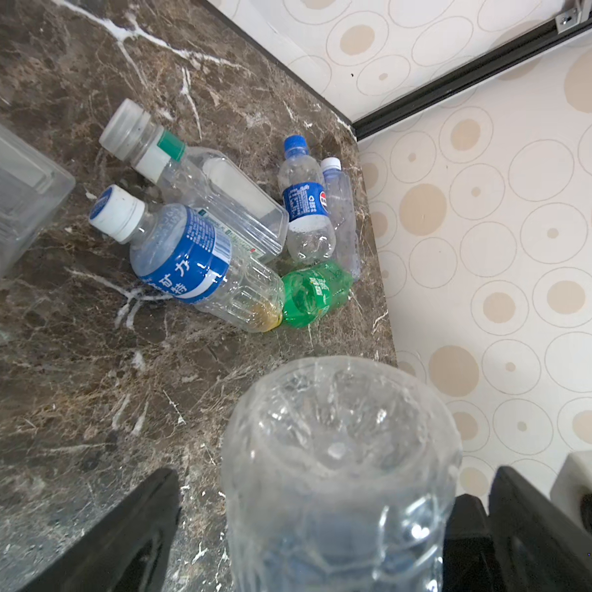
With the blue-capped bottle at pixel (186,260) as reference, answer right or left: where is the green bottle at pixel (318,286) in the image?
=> right
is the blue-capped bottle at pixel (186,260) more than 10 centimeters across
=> Nope
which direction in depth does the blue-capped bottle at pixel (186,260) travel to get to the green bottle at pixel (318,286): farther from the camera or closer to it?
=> farther
